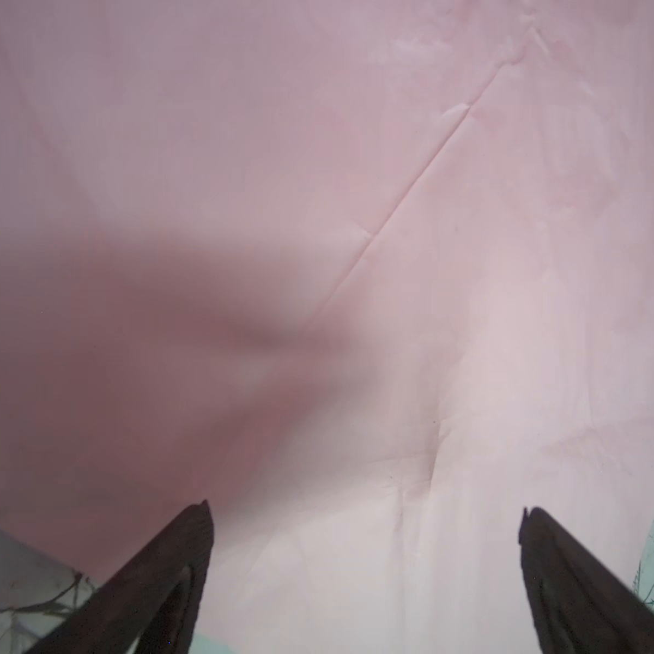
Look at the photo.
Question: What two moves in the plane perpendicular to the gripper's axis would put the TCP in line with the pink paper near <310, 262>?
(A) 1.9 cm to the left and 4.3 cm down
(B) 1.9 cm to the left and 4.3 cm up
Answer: (B) 1.9 cm to the left and 4.3 cm up

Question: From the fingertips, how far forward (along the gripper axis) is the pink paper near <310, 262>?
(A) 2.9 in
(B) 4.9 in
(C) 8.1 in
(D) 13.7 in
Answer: (A) 2.9 in

